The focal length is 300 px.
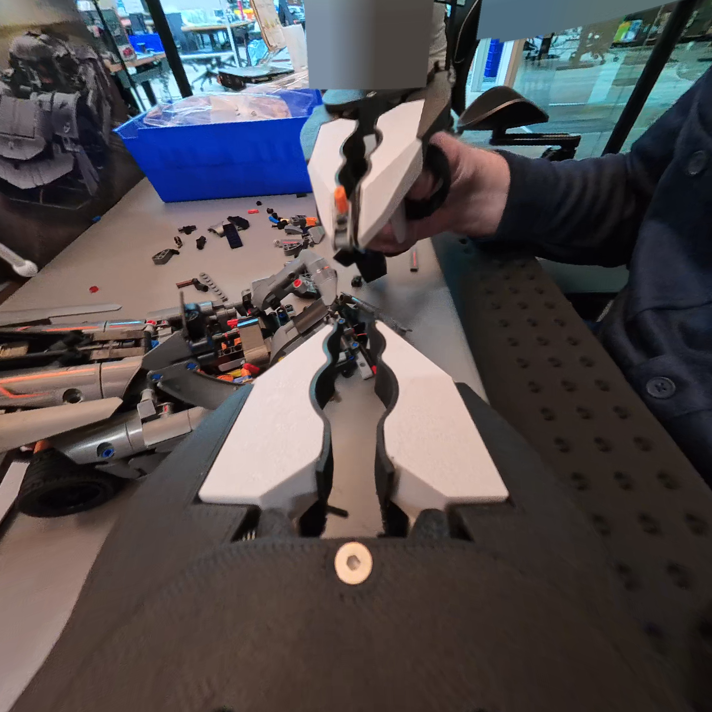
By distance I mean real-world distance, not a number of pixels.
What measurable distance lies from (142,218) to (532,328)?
0.559m

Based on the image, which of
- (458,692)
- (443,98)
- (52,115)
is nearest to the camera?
(458,692)

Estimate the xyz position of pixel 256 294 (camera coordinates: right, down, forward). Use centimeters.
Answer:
(-8.0, -4.9, 23.9)

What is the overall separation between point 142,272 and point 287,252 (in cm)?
18.0

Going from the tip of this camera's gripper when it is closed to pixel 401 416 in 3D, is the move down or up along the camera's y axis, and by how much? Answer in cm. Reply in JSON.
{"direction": "down", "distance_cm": 3.2}

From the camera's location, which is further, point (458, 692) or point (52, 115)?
point (52, 115)

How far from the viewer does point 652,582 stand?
139 mm

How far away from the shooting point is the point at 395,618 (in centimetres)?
4.3

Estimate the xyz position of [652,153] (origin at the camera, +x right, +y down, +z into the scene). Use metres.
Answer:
(0.265, -0.181, 0.267)

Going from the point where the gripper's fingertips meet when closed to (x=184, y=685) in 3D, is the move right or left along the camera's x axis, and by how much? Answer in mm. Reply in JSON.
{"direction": "left", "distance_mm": 22}

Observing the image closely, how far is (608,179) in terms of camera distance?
0.282 m

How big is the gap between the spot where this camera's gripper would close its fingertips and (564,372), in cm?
16.7

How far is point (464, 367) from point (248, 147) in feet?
1.437

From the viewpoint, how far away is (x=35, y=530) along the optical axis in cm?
18.5

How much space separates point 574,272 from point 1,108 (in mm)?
770

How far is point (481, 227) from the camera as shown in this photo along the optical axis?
11.35 inches

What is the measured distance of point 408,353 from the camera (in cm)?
10.9

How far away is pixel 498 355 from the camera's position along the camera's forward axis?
234 millimetres

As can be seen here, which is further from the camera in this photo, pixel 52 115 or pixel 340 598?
pixel 52 115

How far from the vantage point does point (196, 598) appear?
45 millimetres

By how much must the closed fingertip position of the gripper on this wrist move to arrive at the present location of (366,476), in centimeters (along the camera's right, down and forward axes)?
(0.7, 9.5, 4.5)

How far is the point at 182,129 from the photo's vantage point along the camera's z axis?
41.0 cm

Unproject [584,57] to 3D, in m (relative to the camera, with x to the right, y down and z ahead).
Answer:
(2.574, -3.364, 3.369)

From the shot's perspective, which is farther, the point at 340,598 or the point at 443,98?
the point at 443,98

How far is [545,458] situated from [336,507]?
5.12 inches

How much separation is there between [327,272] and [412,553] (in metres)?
0.179

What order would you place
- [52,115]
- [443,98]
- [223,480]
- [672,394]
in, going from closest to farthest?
[223,480] < [443,98] < [672,394] < [52,115]
